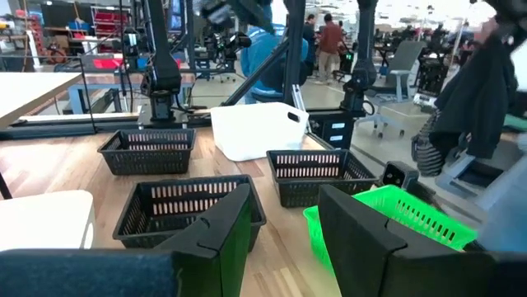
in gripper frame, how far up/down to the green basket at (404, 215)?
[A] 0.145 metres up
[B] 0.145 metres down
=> B
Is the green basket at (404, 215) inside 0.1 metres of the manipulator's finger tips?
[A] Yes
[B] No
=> B
